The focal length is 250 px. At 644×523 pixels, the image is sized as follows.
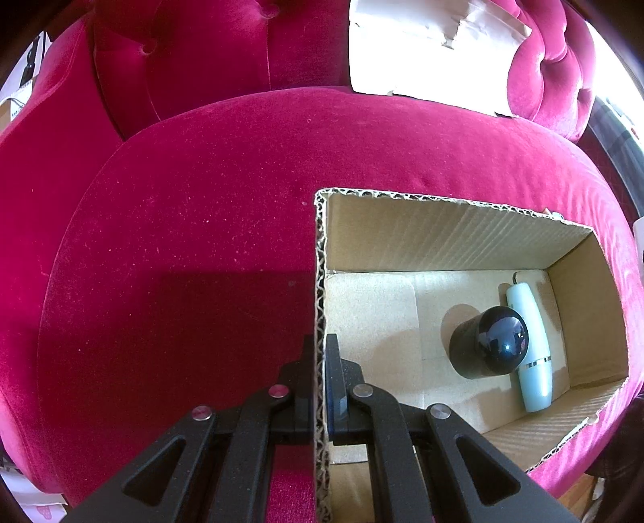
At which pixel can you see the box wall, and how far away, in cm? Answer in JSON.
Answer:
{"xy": [321, 282], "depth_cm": 7.7}

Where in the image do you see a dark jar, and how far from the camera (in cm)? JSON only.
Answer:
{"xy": [489, 348], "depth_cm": 9.5}

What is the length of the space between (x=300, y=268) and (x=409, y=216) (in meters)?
0.075

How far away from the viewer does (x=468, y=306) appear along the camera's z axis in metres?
0.138

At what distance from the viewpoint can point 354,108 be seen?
0.231 m

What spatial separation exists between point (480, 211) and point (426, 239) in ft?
0.106

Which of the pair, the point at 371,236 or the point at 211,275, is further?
the point at 211,275

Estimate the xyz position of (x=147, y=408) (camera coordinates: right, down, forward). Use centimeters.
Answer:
(-10.8, 8.3, 11.1)

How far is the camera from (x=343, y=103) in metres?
0.237

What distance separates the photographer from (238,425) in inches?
2.40

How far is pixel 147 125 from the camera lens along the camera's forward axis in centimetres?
27.5

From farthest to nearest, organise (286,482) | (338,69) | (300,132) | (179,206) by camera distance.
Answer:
(338,69) → (300,132) → (179,206) → (286,482)

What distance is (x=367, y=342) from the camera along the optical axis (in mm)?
131

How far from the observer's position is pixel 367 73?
0.239 m

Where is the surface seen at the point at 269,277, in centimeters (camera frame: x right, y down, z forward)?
(-3.0, 0.0, 14.8)

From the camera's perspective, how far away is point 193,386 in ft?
0.392

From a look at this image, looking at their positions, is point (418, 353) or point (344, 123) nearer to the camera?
point (418, 353)

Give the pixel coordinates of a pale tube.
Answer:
(529, 350)

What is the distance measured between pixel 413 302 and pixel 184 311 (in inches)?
5.57

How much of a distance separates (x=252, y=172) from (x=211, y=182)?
3.7 cm
